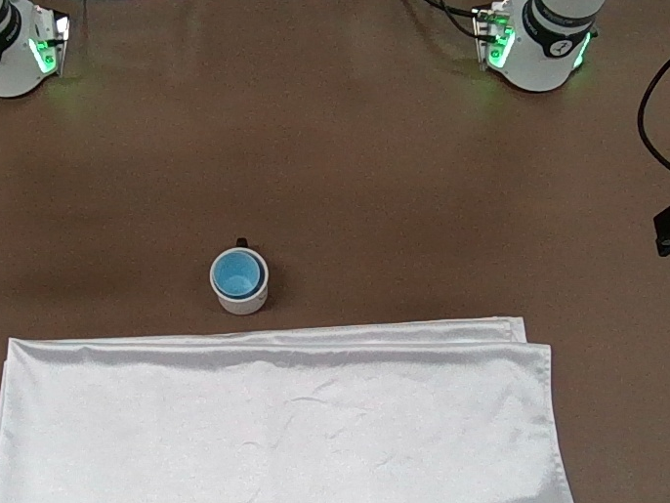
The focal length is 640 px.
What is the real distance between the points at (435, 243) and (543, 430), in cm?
36.0
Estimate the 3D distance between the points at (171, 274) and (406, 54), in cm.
65.2
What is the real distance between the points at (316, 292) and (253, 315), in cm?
11.9
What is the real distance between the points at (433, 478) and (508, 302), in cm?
32.9
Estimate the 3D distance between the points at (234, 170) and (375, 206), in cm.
27.1
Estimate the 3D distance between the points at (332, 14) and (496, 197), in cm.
50.7
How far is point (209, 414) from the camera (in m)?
1.051
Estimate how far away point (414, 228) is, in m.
1.159
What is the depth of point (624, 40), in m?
1.292
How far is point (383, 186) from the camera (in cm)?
118.9
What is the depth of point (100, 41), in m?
1.318
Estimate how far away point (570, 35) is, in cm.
112.9
